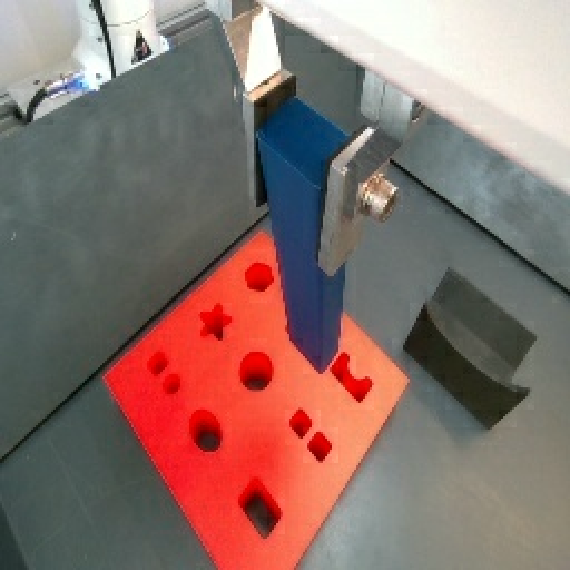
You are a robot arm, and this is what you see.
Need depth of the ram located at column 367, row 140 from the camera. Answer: not in the image
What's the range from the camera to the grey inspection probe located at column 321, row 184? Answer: grey inspection probe not visible
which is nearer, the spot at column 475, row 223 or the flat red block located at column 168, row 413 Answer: the flat red block located at column 168, row 413
